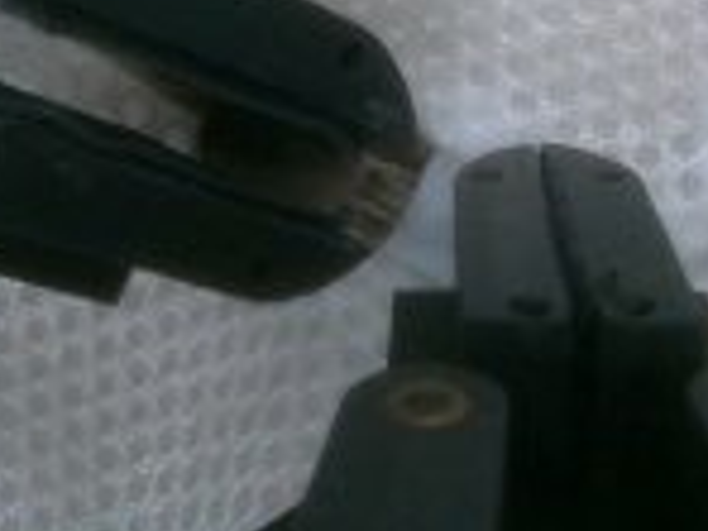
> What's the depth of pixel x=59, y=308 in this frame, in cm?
The depth is 11.8cm.
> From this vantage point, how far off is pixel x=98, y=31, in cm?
Depth: 8.1cm.
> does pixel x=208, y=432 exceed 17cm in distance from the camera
No
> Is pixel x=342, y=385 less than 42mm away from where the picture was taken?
No
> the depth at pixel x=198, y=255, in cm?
Depth: 9.1cm.
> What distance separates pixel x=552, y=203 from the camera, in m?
I'd say 0.079m.
